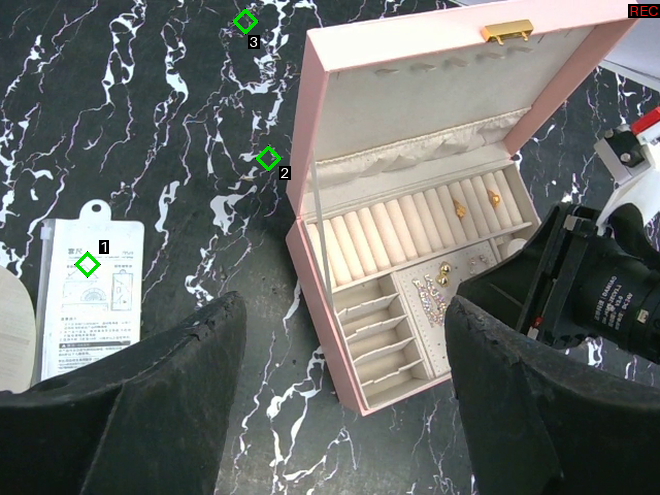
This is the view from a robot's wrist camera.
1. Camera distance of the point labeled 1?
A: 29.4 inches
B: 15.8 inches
B: 15.8 inches
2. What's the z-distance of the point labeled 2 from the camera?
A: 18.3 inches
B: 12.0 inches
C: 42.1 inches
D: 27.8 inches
A: 18.3 inches
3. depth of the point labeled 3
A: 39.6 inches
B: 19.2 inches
B: 19.2 inches
